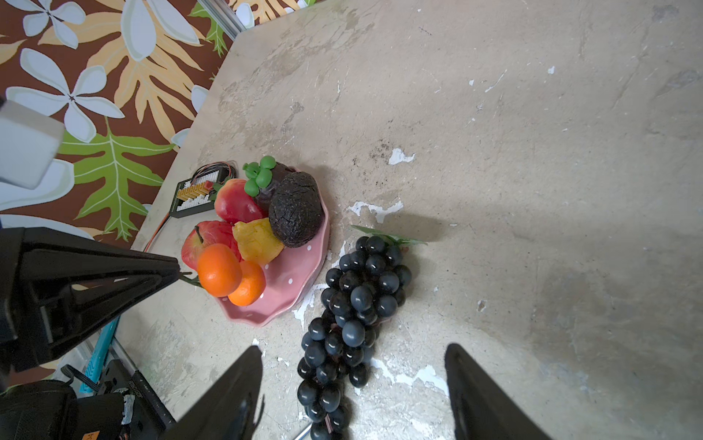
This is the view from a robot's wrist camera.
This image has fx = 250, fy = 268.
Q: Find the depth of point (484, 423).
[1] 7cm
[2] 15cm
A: 1
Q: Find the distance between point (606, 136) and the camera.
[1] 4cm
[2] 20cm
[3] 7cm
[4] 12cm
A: 2
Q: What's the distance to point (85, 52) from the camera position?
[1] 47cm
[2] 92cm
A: 1
